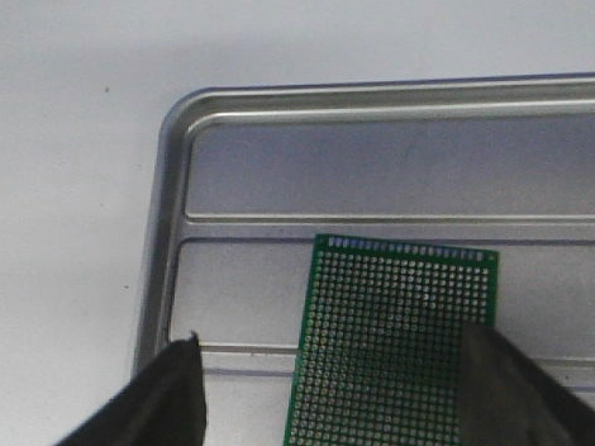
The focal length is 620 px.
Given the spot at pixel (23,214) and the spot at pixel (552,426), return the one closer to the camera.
The spot at pixel (552,426).
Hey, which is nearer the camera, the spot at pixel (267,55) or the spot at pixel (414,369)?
The spot at pixel (414,369).
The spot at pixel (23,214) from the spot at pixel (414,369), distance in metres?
About 0.155 meters.
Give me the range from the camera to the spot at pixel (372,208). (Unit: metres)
About 0.213 meters.
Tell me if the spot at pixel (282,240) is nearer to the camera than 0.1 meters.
No.
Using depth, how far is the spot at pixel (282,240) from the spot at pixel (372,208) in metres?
About 0.033 meters.
